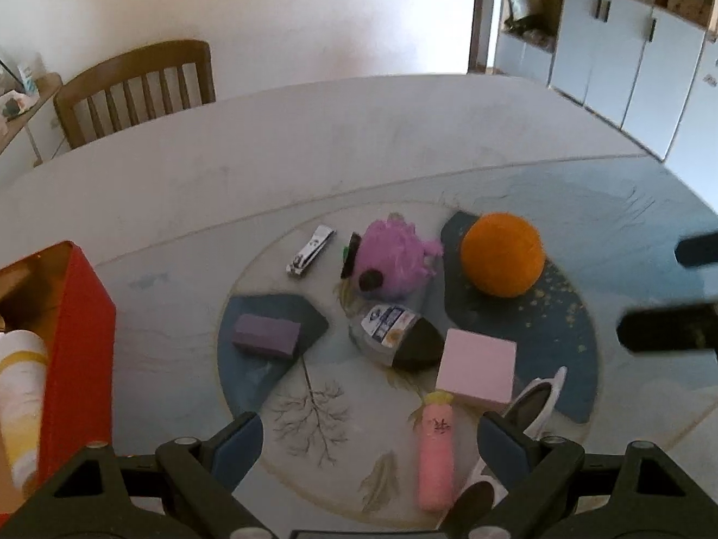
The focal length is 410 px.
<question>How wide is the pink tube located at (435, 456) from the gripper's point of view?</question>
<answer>0.7 inches</answer>
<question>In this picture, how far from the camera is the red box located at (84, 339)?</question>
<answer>7.7 inches</answer>
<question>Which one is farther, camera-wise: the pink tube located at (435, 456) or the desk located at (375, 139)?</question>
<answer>the desk</answer>
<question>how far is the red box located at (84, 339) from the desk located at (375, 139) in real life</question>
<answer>13.1 inches</answer>
